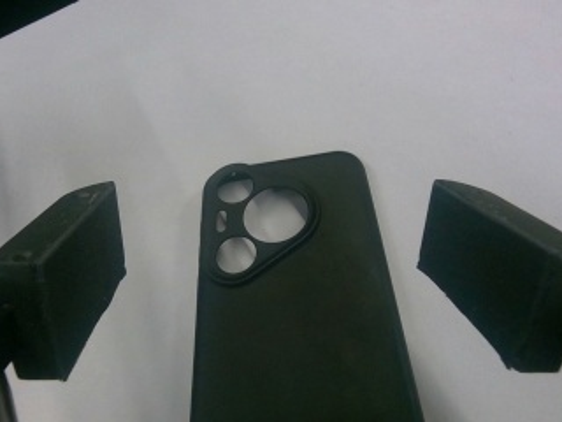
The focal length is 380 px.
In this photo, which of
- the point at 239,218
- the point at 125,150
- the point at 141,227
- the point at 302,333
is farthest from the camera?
the point at 125,150

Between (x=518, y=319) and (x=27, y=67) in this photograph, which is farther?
(x=27, y=67)

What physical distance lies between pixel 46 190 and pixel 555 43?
0.972 ft

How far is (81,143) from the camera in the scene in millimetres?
234

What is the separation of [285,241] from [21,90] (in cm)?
25.9

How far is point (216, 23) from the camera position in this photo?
285 mm

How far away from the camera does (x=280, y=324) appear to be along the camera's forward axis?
144 millimetres

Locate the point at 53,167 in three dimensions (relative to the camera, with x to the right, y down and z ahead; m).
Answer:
(-0.142, -0.027, 0.226)

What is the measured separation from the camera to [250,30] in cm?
27.2

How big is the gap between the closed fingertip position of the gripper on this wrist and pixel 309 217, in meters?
0.057

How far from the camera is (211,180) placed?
0.609 ft

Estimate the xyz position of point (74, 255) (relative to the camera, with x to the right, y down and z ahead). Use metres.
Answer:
(-0.040, 0.009, 0.070)

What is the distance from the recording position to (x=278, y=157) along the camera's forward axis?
203mm

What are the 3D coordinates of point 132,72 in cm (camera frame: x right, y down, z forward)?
(-10.8, -10.0, 26.8)

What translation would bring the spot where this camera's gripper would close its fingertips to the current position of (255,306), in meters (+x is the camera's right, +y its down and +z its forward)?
(-0.008, 0.031, 0.037)

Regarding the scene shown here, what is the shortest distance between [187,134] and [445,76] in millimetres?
148

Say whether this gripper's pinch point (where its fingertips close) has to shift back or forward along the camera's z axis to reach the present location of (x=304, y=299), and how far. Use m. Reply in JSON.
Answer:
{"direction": "forward", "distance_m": 0.036}

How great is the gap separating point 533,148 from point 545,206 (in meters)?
0.031

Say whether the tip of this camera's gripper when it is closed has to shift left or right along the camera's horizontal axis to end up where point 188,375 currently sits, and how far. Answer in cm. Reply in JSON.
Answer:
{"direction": "left", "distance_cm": 3.5}

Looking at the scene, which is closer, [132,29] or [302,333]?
[302,333]

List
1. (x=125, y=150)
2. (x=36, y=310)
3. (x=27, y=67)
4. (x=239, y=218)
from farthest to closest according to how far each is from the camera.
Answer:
(x=27, y=67), (x=125, y=150), (x=239, y=218), (x=36, y=310)

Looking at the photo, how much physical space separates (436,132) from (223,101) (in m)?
0.122

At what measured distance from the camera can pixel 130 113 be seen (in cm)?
24.3

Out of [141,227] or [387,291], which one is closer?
[387,291]

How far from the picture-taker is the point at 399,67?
22.6 cm

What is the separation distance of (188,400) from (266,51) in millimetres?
213

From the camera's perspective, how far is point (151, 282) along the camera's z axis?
0.173 metres
